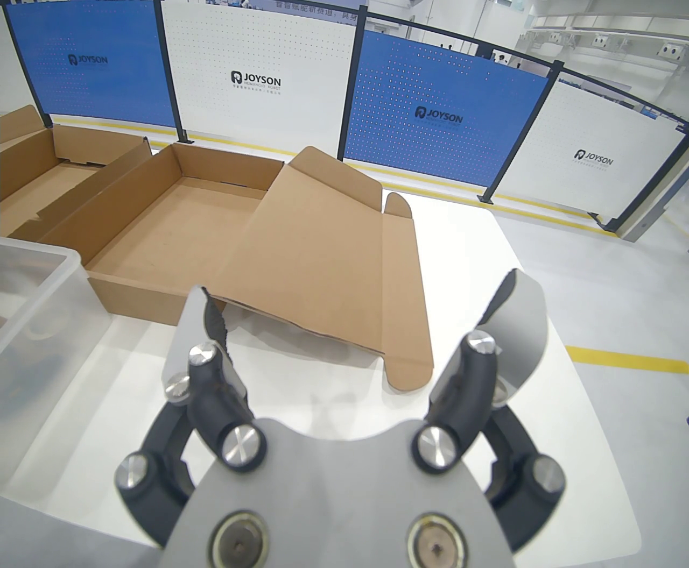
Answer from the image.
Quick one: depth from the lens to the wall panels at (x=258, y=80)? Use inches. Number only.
78.3
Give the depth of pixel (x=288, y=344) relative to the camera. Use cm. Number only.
30.1
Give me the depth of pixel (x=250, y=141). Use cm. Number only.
236.1
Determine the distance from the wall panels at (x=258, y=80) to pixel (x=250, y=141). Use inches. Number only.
20.5
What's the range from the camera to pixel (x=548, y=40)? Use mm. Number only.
2334
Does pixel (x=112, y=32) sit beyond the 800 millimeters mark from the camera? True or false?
True.
